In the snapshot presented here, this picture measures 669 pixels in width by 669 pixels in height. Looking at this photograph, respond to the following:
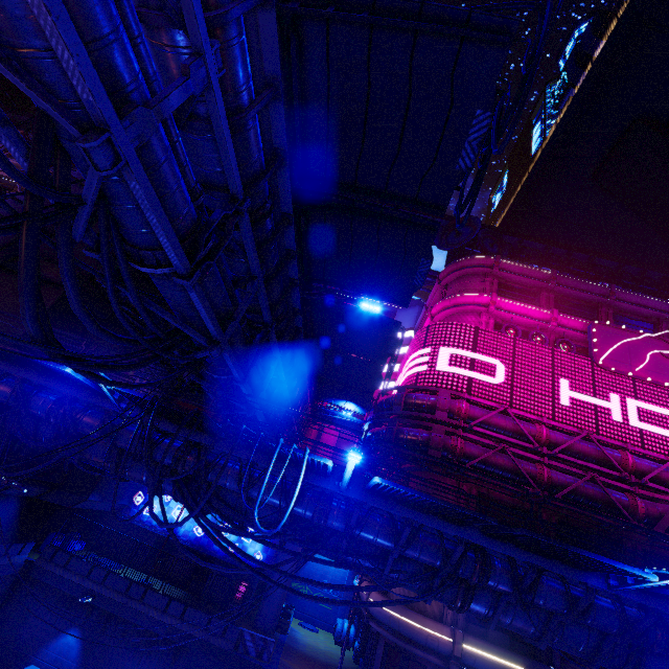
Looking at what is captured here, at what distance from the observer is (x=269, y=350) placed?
14.7m

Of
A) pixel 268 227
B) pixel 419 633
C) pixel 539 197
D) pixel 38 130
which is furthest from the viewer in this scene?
pixel 539 197

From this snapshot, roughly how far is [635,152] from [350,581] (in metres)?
62.3

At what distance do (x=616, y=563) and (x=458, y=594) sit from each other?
5002mm

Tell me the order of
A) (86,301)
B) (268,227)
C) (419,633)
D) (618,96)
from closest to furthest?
(268,227) → (419,633) → (86,301) → (618,96)

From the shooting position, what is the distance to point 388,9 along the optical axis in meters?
6.06

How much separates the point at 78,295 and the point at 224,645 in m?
21.2

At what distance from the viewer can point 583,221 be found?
56.8 m

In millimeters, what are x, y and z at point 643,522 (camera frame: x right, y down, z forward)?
(17156, 10421, 18578)

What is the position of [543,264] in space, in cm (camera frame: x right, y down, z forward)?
(2494, -831, 4000)

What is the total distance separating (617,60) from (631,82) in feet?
12.1

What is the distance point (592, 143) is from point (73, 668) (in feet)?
242

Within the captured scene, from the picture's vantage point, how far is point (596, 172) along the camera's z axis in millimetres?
50094

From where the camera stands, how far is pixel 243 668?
17312 mm

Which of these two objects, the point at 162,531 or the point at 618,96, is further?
the point at 618,96

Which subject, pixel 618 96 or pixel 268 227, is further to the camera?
pixel 618 96

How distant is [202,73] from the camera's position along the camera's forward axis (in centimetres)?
502

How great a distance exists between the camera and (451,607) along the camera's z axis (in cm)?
1071

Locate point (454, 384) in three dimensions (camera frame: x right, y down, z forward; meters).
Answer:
(8.52, 3.53, 23.81)

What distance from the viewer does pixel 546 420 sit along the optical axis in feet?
69.1

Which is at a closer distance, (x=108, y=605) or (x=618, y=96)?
(x=108, y=605)

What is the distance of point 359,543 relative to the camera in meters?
11.0

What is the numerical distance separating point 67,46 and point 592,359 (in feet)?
103
